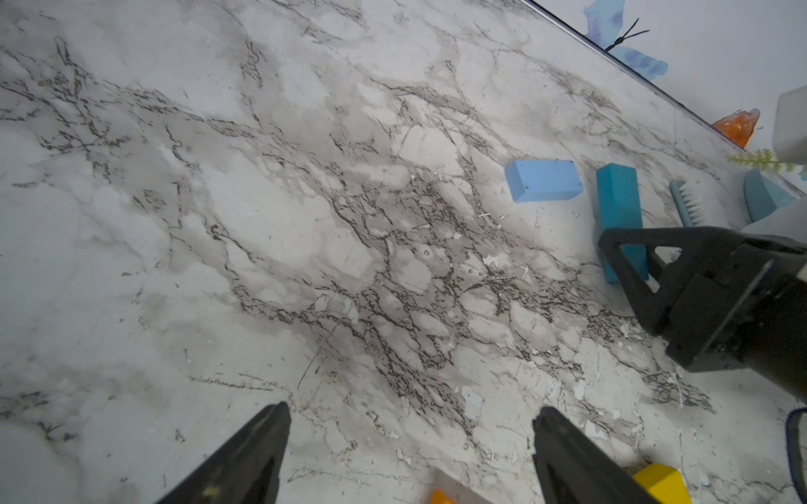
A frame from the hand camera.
- From where this photo was taken, how far away is the light-blue block @ (539,181)? [cm]
- 22.4 centimetres or so.
- What is the Euclidean distance from the gripper fingertips to the yellow block @ (660,478)? [cm]
- The yellow block @ (660,478) is 18.8 centimetres away.
- Relative to the hand, does the light-blue block @ (539,181) fall on the left or right?
- right
- How much up-down offset separates the light-blue block @ (539,181) from the TCP's approach line in the tool frame? [cm]
- You need 3.7 centimetres up.
